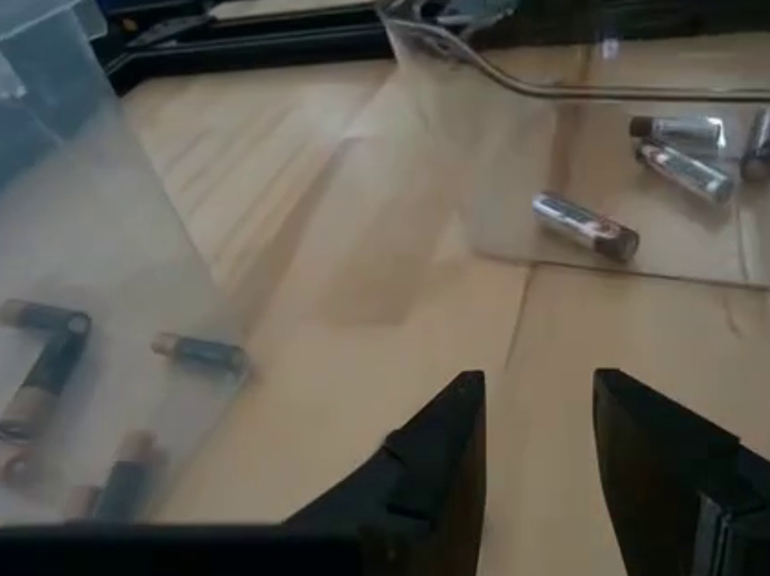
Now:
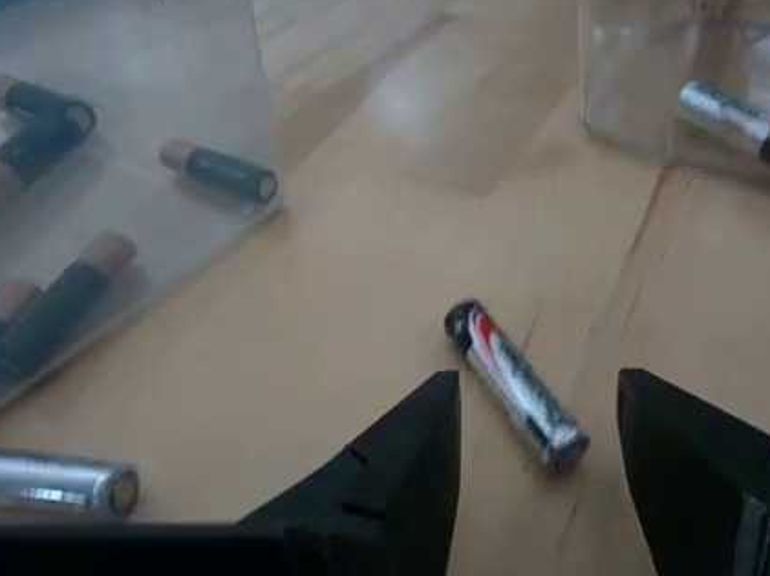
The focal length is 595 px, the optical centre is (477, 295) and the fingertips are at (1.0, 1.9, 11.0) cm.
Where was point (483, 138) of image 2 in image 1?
[393, 267]
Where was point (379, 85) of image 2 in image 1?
[306, 230]
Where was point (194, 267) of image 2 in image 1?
[200, 440]
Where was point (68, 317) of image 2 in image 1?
[124, 503]
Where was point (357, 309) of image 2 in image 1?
[321, 448]
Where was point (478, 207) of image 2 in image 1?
[396, 335]
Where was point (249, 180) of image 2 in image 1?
[223, 356]
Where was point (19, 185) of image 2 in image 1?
[54, 400]
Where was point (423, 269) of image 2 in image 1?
[362, 401]
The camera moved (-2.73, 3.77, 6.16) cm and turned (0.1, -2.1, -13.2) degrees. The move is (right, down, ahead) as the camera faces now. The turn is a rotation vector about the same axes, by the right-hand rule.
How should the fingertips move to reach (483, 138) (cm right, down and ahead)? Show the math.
In image 1: (393, 267)
Lens distortion: small
With the camera's turn undone = (393, 267) rotated by (-0.1, 2.1, 13.2) degrees = (423, 252)
Disparity in y = 252 - 138 = 114 px
Pixels from centre = 252 - 295 = -43 px
Depth = (focal length * move down - pixels from centre * move ahead) / disparity = (595 * 3.77 - (-43) * 6.16) / 114 = (2243.15 - (-264.88)) / 114 = 2508.03 / 114 = 22.0 cm
Right of the camera = (x - centre x) * depth / focal length = (483 - 477) * 22.0 / 595 = 0.2 cm
Down from the camera = (y - centre y) * depth / focal length = (138 - 295) * 22.0 / 595 = -5.8 cm
Offset = (right, down, depth) - fingertips = (0.2, -5.8, 22.0) - (1.0, 1.9, 11.0) = (-0.8, -7.7, 11.0) cm
Between the fingers? no
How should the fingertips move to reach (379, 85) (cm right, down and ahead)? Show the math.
In image 1: (306, 230)
Lens distortion: small
With the camera's turn undone = (306, 230) rotated by (-0.1, 2.1, 13.2) degrees = (348, 197)
Disparity in y = 197 - 85 = 112 px
Pixels from centre = 197 - 295 = -98 px
Depth = (focal length * move down - pixels from centre * move ahead) / disparity = (595 * 3.77 - (-98) * 6.16) / 112 = (2243.15 - (-603.68)) / 112 = 2846.83 / 112 = 25.4 cm
Right of the camera = (x - centre x) * depth / focal length = (379 - 477) * 25.4 / 595 = -4.2 cm
Down from the camera = (y - centre y) * depth / focal length = (85 - 295) * 25.4 / 595 = -9.0 cm
Offset = (right, down, depth) - fingertips = (-4.2, -9.0, 25.4) - (1.0, 1.9, 11.0) = (-5.2, -10.9, 14.4) cm
Between the fingers? no
